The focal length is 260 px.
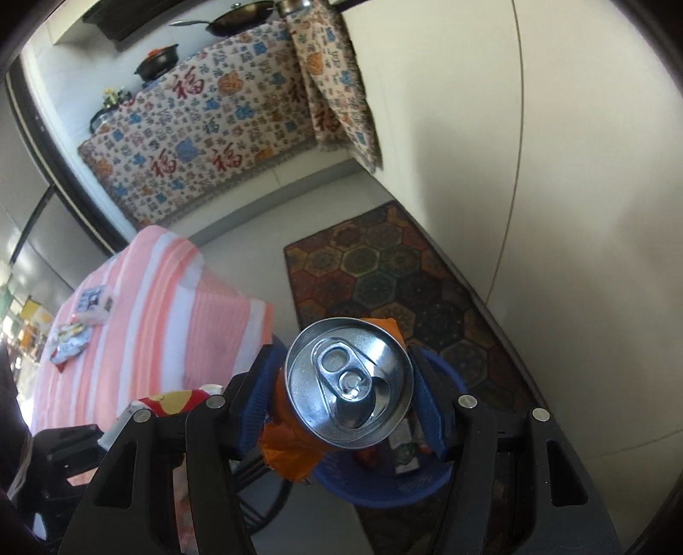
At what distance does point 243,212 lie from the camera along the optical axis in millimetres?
1086

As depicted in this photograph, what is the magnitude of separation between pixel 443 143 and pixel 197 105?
82.9 cm

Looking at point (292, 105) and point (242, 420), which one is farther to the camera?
point (292, 105)

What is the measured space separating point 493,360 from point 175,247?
704 mm

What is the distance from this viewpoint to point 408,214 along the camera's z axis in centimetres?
90.6

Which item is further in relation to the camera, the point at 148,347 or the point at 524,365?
the point at 524,365

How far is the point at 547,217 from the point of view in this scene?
0.246 meters

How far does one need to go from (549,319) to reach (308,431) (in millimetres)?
407

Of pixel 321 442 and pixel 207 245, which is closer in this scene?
pixel 321 442

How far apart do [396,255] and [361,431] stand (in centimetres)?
75.9

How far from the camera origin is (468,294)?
66.1 centimetres

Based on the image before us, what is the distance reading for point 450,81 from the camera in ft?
0.918

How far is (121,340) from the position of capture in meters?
0.243

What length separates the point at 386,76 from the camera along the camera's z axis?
435 mm

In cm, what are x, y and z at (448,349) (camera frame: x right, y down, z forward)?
(26.7, 16.3, 59.0)

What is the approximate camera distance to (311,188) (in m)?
1.125

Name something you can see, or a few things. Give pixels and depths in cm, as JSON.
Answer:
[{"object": "hexagon-patterned rug", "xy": [384, 273], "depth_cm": 78.0}, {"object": "orange drink can", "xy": [348, 384], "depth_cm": 8.8}, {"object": "patterned cloth", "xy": [205, 141], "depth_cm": 78.2}]

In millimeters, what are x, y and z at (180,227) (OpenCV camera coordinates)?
(-713, -245, 1005)
